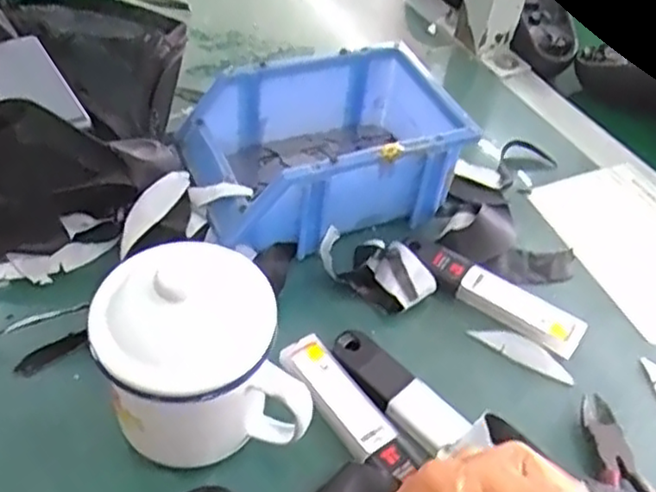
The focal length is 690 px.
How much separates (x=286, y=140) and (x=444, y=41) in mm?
256

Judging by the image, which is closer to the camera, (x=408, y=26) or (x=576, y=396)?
(x=576, y=396)

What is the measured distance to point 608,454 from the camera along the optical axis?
377mm

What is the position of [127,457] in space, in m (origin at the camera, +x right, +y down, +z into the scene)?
(-0.107, 0.113, 0.368)

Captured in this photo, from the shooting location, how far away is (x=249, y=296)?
0.33 metres

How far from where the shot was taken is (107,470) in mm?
365

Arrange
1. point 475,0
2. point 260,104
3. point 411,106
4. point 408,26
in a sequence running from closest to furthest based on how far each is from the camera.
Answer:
point 260,104, point 411,106, point 475,0, point 408,26

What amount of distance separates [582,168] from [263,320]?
1.168 feet

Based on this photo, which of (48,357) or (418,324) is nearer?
(48,357)

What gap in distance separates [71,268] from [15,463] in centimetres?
12.7

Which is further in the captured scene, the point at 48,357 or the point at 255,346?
the point at 48,357

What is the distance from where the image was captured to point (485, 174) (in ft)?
1.78

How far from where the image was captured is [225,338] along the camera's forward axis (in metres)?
0.30

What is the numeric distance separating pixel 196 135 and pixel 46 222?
0.12 metres

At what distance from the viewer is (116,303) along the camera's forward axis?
1.025 feet

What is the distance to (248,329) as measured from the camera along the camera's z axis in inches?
12.32

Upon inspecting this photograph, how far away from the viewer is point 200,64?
665 mm

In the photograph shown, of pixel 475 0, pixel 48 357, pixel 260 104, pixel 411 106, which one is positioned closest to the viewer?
pixel 48 357

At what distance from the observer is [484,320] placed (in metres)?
0.44

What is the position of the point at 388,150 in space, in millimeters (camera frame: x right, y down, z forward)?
(38, -60, 436)

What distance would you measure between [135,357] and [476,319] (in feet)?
0.75

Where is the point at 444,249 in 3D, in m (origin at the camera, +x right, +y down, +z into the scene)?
(0.079, 0.003, 0.468)

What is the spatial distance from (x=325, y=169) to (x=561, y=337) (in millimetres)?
180
